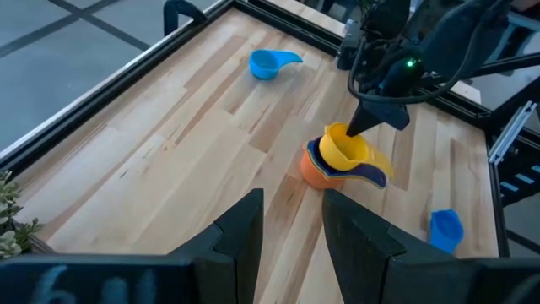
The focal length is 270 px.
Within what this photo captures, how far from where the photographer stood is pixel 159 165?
0.421m

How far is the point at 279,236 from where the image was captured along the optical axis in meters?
0.406

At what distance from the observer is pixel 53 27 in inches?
65.39

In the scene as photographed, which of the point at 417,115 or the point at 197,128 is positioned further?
the point at 417,115

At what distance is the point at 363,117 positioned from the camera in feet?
1.323

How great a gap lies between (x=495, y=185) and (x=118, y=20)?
7.242 feet

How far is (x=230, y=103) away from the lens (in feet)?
1.737

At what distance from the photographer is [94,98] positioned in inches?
17.43

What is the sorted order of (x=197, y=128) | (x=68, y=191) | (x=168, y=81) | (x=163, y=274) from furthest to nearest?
(x=168, y=81), (x=197, y=128), (x=68, y=191), (x=163, y=274)

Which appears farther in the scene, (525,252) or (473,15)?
(525,252)

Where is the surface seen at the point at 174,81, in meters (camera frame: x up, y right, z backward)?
(0.140, -0.187, -0.524)

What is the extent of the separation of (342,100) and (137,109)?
0.424 m

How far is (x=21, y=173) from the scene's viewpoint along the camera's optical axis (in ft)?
1.192

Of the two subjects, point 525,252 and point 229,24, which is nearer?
point 229,24

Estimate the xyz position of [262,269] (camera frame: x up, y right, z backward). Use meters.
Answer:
(-0.158, -0.012, -0.373)

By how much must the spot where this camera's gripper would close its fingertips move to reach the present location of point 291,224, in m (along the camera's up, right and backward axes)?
(-0.089, 0.020, -0.312)

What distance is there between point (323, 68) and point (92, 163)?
0.526m

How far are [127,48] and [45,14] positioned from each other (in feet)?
1.812

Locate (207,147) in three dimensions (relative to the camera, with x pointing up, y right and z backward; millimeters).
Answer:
(12, -109, -461)

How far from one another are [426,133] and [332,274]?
0.418 metres

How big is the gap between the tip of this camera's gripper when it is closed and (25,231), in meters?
0.215

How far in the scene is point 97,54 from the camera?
162.7 cm

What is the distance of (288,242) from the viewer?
0.404m

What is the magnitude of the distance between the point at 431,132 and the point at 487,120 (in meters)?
0.175

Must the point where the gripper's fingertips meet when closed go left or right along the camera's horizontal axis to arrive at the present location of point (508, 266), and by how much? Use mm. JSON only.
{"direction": "right", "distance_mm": 21}

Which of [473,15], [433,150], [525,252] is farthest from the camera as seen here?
[525,252]

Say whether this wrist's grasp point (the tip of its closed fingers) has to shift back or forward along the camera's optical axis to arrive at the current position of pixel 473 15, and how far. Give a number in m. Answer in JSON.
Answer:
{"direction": "forward", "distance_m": 0.137}
